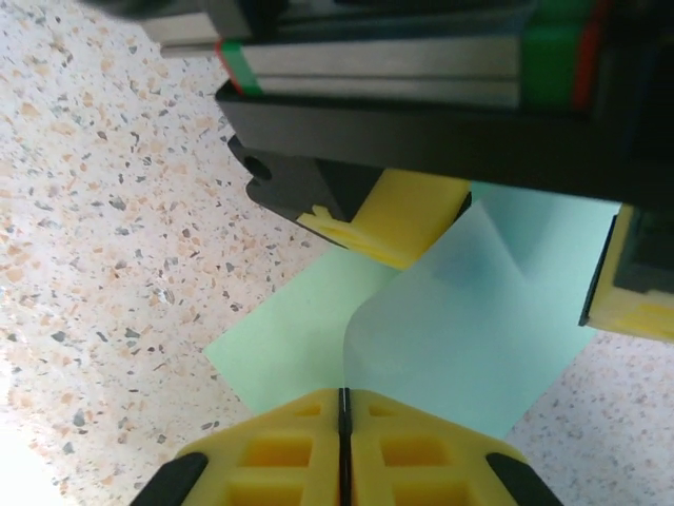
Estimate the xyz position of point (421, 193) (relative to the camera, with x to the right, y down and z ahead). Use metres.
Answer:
(0.019, -0.014, 0.093)

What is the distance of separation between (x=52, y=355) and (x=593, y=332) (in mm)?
201

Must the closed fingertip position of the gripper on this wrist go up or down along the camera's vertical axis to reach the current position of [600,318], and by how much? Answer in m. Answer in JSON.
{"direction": "up", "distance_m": 0.022}

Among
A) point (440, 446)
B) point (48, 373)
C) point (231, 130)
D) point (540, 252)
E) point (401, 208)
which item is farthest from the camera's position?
point (540, 252)

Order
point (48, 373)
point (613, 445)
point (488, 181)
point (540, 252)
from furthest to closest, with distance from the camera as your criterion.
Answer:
point (613, 445) > point (540, 252) > point (48, 373) > point (488, 181)

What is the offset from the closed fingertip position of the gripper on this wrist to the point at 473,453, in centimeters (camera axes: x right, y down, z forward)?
(1.9, -0.5, -3.1)

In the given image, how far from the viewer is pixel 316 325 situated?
0.14 metres

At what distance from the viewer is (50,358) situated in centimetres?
11.0

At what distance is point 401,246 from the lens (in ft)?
0.30

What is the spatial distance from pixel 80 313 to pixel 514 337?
0.481ft

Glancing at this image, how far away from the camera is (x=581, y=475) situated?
17.1 cm

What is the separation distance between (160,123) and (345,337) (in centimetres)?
8.7

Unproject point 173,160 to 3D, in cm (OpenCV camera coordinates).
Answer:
(-5.1, -3.0, 12.6)

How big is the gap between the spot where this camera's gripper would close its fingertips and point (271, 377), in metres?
0.04

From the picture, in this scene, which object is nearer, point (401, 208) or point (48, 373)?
point (401, 208)

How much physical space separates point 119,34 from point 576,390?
0.21 metres

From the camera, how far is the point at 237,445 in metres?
0.07

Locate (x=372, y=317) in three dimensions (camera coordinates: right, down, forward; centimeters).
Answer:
(1.0, 1.9, 12.7)

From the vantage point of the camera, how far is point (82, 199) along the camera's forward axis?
0.382 ft

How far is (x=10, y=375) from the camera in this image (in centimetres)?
10.7

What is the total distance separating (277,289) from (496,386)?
0.302 feet

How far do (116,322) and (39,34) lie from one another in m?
0.09

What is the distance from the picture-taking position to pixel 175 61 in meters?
0.13

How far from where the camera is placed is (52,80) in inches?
4.58

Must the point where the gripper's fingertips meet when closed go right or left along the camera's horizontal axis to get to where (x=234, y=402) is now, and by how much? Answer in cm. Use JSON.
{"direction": "left", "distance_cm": 3.3}

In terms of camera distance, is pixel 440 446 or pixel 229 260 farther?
pixel 229 260
